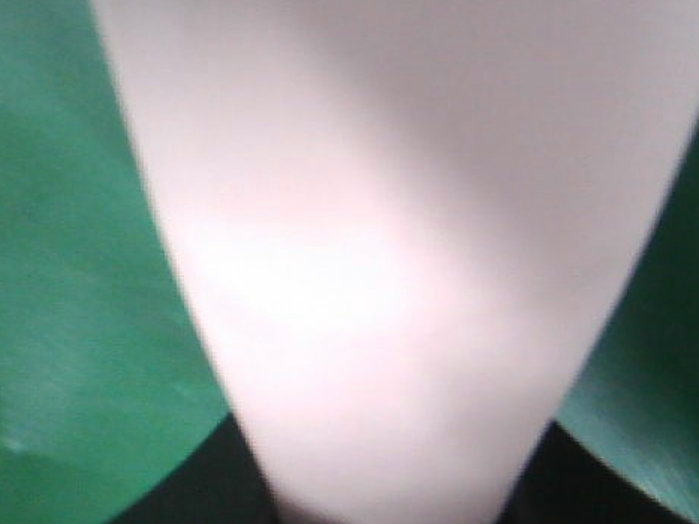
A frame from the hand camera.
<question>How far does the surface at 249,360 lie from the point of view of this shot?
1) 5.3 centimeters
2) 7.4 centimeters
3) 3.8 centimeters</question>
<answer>2</answer>
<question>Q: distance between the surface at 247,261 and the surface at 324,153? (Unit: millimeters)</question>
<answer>13 millimeters</answer>
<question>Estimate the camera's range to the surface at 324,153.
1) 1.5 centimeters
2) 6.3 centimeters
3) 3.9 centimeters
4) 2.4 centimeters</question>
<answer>2</answer>
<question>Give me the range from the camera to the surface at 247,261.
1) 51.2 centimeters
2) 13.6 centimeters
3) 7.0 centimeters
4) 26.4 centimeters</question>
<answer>3</answer>
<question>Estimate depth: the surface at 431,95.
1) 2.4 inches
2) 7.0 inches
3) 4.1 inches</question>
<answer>1</answer>
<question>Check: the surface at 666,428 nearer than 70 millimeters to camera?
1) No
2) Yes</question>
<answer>1</answer>
